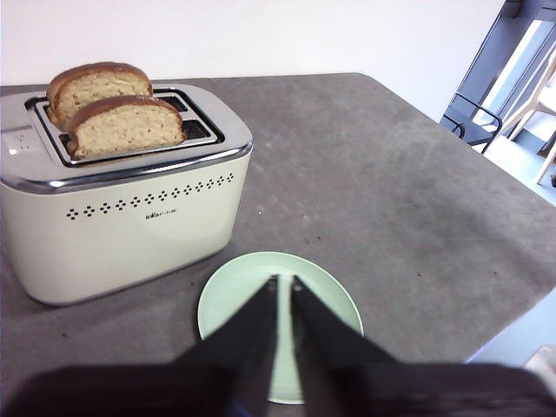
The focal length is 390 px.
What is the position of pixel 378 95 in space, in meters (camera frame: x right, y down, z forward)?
(0.272, -0.331, 1.148)

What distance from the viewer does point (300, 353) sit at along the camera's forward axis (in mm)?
105

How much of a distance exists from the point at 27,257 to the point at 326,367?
1.264ft

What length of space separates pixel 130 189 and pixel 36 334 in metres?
0.190

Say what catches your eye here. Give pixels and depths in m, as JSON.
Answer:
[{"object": "plate", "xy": [230, 295], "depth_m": 0.495}, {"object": "bread", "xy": [124, 127], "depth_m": 0.358}]

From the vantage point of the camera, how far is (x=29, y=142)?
0.344 meters

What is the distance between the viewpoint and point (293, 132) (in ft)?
2.792

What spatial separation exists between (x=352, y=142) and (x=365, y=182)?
0.146 m

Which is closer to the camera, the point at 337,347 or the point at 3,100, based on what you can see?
the point at 337,347

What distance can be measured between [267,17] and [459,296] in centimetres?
74.2

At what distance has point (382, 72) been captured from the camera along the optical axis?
1338 mm

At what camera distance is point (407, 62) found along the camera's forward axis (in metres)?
1.382

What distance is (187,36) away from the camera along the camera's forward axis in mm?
857

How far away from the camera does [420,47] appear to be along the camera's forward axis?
4.468 ft

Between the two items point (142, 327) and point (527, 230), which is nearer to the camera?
point (142, 327)

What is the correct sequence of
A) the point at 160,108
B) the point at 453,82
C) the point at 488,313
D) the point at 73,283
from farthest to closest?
the point at 453,82, the point at 488,313, the point at 73,283, the point at 160,108

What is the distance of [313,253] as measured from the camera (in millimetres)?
590

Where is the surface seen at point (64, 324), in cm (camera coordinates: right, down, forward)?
(-23.2, 12.2, 41.9)
